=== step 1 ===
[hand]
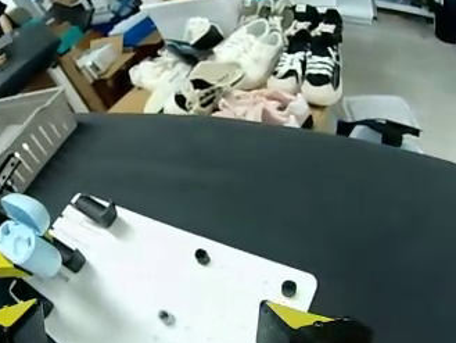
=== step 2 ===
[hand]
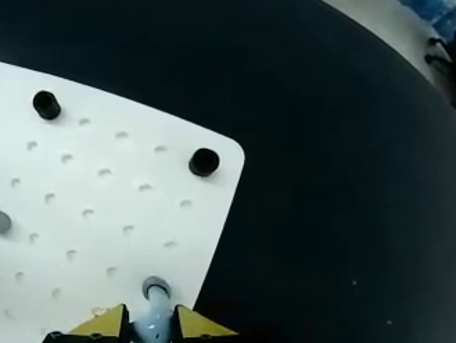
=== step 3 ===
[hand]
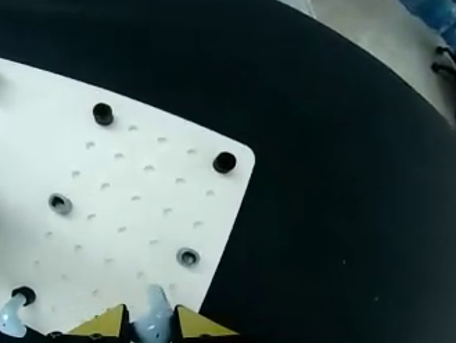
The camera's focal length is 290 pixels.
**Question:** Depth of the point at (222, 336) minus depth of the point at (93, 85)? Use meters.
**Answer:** about -0.097 m

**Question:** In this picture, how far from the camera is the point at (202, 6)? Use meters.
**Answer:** about 0.228 m

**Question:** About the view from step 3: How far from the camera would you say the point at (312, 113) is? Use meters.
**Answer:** about 0.227 m

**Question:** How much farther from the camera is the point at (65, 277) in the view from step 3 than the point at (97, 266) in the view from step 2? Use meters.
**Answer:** 0.027 m

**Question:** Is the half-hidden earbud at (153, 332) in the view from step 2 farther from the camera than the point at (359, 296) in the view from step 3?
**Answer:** no

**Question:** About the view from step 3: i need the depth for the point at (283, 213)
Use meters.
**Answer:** about 0.198 m

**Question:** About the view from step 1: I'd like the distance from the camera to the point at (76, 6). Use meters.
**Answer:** about 3.364 m

